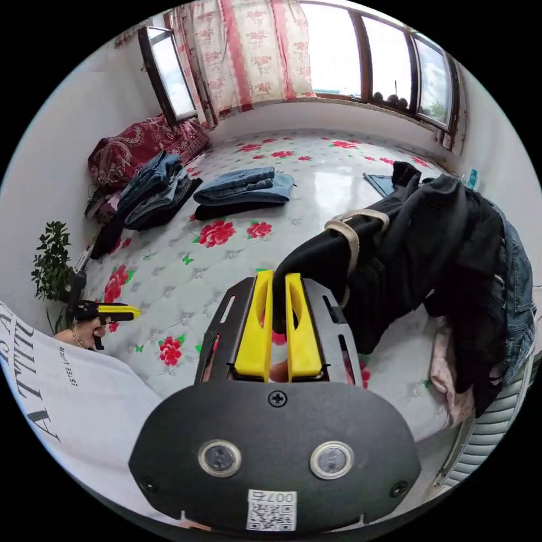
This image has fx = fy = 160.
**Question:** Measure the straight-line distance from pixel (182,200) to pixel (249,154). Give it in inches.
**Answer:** 25.5 in

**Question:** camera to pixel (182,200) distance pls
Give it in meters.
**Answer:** 0.674 m

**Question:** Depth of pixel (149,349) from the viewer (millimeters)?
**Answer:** 345 mm

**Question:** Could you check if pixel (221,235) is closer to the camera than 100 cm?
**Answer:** Yes

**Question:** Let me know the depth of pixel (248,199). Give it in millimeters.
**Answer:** 531 mm

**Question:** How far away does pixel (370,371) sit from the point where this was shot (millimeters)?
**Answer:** 259 mm

